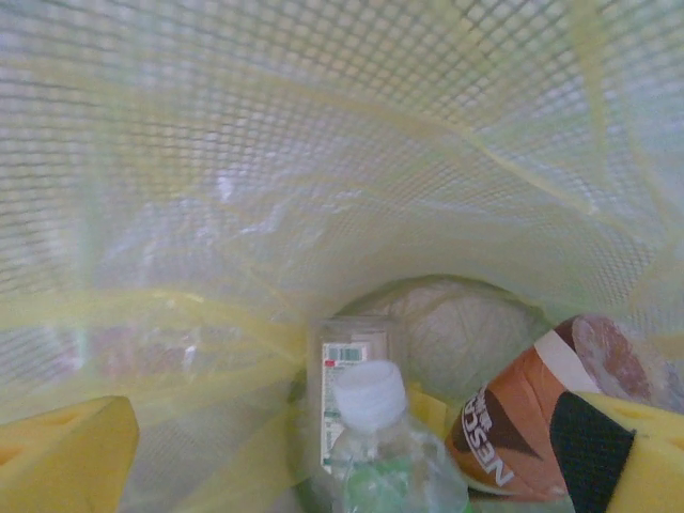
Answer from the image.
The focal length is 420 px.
<question>Is it the yellow bag at (321, 160) or the white-capped bottle at (379, 433) that is farther from the gripper's fingertips?</question>
<answer>white-capped bottle</answer>
<question>Which side of the image would the brown-labelled bottle at (513, 428) move toward on its way to the yellow bag at (321, 160), the left or the right?</question>
<answer>left</answer>
<question>Which vertical direction in the frame gets the yellow bag at (321, 160) over to the brown-labelled bottle at (513, 428)?</question>
<answer>down</answer>
<question>Tell me whether the brown-labelled bottle at (513, 428) has to head closer to the camera or farther from the camera to reach the yellow bag at (321, 160).</question>
<answer>closer</answer>
